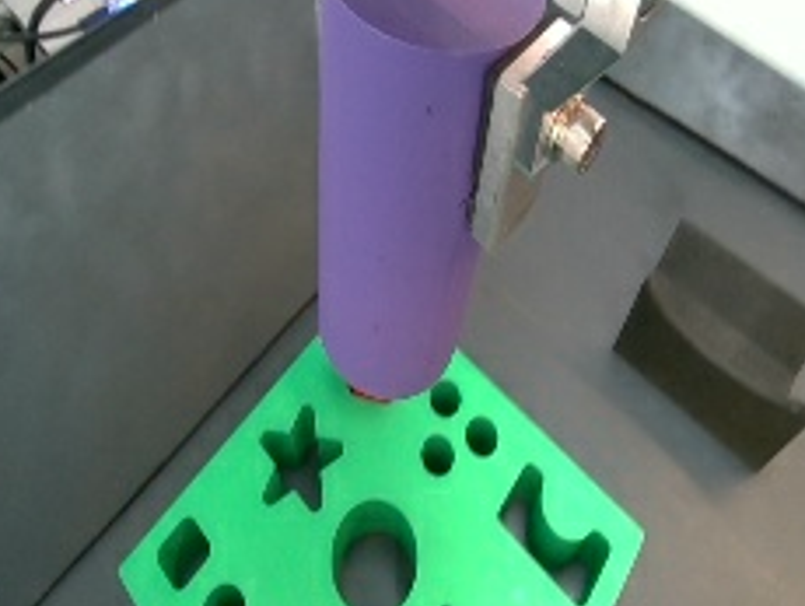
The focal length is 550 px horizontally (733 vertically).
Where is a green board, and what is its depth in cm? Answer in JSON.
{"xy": [337, 537], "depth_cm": 34.6}
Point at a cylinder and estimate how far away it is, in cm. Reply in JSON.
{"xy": [421, 1], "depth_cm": 12.8}
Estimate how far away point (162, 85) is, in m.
0.406
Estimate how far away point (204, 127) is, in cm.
42.2
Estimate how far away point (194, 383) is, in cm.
41.8
